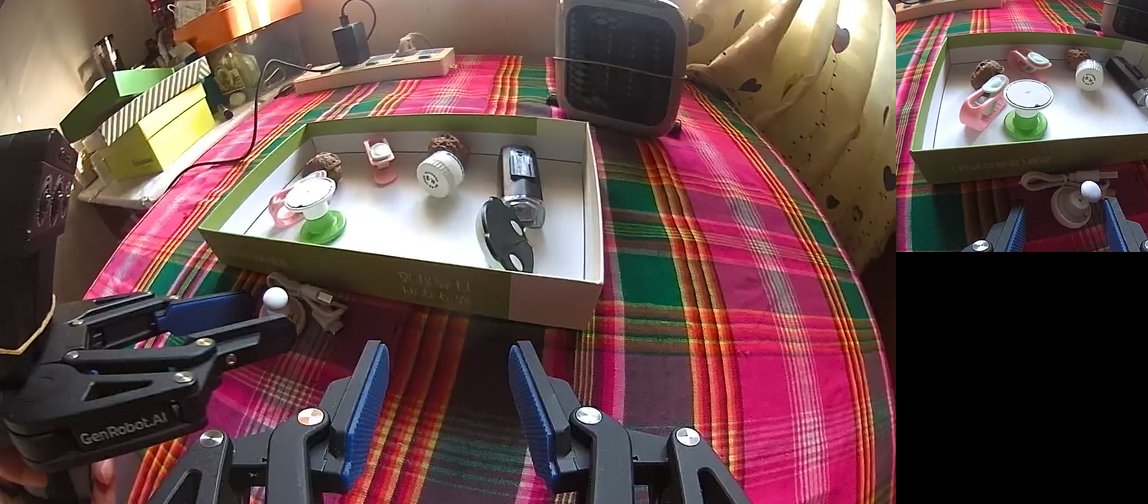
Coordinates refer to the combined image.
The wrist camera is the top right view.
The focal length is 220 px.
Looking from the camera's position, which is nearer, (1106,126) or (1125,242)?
(1125,242)

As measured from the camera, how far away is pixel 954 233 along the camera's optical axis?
0.373 ft

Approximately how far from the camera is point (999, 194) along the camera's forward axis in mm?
132

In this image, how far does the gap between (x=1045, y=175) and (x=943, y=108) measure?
0.106 m

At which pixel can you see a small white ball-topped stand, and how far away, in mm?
(1071, 208), 109 mm

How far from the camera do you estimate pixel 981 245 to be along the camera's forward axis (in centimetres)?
7.7

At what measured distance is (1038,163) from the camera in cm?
12.9

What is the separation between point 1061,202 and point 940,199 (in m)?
0.077

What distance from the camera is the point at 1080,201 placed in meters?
0.110

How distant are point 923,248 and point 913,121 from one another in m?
0.104

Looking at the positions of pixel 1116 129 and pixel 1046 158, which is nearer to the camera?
pixel 1046 158

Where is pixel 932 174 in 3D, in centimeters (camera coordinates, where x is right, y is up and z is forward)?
(-5.6, -2.8, 12.3)

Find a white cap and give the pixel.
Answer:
(1089, 75)

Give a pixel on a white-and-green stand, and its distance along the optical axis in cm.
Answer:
(1026, 110), 13.6 cm

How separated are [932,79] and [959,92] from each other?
0.038m

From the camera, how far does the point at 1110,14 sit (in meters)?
0.276

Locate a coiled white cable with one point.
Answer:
(1044,180)

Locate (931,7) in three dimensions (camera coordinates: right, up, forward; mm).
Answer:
(-183, 227, 348)

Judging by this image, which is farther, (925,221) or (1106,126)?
(1106,126)

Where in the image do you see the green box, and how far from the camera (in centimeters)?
(1030, 164), 12.9 centimeters

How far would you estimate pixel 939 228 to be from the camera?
0.378 ft

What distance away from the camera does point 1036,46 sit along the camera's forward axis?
225mm
